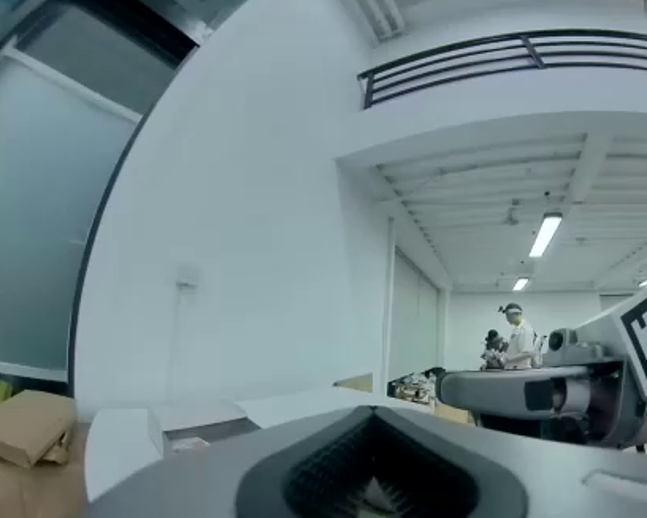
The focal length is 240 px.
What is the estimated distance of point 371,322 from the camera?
220.5 cm

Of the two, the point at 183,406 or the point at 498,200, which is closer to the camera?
the point at 183,406

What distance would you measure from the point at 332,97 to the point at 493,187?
1.913 metres

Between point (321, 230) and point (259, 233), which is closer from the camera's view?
point (259, 233)

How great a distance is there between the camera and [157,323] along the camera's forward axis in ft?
2.723

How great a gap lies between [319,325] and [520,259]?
432.1 cm

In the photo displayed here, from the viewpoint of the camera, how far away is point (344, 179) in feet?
6.771

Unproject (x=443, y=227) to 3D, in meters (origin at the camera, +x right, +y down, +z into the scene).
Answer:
(1.782, -0.518, 3.314)

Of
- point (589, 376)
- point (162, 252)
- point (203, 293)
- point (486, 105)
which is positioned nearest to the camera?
point (589, 376)

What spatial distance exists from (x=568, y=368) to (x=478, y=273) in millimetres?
5673

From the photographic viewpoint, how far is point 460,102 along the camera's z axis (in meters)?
1.405

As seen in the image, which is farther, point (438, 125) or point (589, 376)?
point (438, 125)

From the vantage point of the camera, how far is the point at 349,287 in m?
1.947

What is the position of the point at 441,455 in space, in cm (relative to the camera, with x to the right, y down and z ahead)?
(3.2, 5.8, 5.0)

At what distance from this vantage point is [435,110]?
1519mm

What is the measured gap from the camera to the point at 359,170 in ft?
7.020

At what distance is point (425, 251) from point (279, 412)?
368.7 centimetres

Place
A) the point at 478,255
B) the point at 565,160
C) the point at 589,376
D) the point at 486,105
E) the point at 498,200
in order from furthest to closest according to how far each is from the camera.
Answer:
1. the point at 478,255
2. the point at 498,200
3. the point at 565,160
4. the point at 486,105
5. the point at 589,376

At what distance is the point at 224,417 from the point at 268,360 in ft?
2.106

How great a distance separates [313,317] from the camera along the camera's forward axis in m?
1.534

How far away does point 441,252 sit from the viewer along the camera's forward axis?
4.187m

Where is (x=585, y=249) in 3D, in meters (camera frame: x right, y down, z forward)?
(4.333, -0.320, 2.568)

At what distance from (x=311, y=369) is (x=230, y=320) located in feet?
2.162
